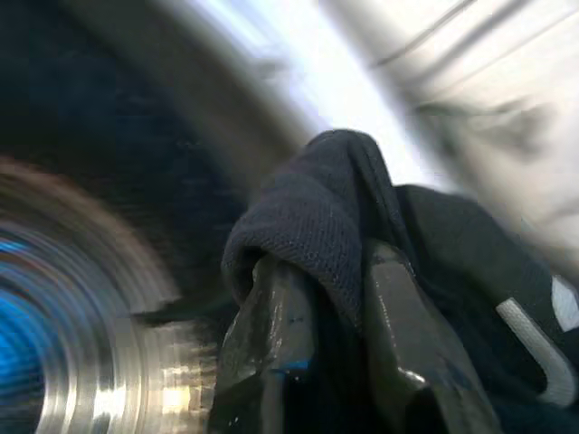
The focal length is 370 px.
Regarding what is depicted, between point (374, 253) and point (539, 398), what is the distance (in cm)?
5.4

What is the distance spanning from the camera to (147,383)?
53.2 cm

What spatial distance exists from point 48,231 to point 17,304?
0.375ft

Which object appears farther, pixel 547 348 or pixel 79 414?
pixel 79 414

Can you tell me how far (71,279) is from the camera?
1.765 ft

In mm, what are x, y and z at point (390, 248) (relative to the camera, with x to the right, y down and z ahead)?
(23, 7, 83)

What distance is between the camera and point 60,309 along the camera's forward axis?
1.761 feet

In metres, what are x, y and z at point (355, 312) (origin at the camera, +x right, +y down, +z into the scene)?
(0.012, 0.018, 0.067)

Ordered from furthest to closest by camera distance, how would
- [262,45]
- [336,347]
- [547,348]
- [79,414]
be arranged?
[79,414], [262,45], [547,348], [336,347]

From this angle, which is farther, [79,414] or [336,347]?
[79,414]

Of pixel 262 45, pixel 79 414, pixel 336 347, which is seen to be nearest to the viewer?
pixel 336 347

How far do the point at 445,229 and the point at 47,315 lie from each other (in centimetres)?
60.1

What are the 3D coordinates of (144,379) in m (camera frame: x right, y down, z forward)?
(-0.213, 0.241, 0.534)

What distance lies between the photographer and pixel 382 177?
0.106 m

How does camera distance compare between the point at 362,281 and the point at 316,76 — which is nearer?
the point at 362,281

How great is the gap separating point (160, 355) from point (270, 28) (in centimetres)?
48.0

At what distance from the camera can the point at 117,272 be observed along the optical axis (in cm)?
54.2

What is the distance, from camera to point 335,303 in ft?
0.218

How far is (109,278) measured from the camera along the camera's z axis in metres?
0.544

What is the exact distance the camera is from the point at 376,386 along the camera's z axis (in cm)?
6.2

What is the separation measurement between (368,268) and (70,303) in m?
0.591

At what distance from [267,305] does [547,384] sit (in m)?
0.075

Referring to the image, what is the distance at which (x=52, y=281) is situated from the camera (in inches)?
20.94
